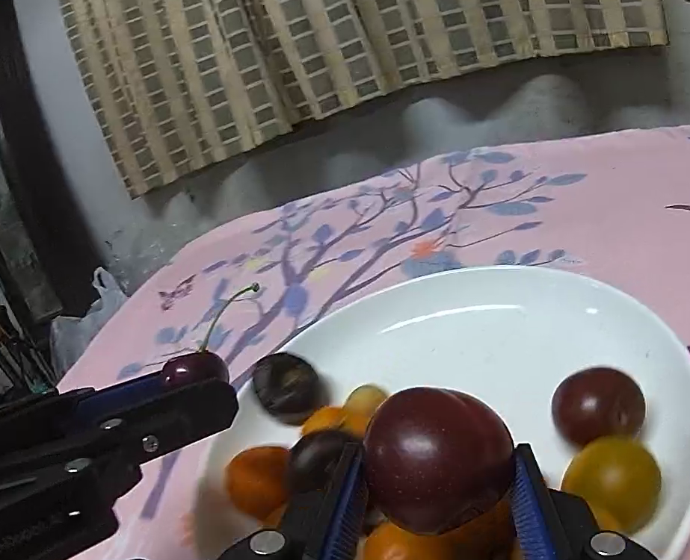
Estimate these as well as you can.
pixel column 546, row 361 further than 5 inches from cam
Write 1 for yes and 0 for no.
1

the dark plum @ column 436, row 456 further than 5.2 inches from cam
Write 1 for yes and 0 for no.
0

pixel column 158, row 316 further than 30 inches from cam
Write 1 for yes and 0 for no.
0

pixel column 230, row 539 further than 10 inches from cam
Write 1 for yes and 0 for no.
0

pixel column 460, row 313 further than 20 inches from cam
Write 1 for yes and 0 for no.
0

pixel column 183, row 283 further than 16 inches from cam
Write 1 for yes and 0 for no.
1

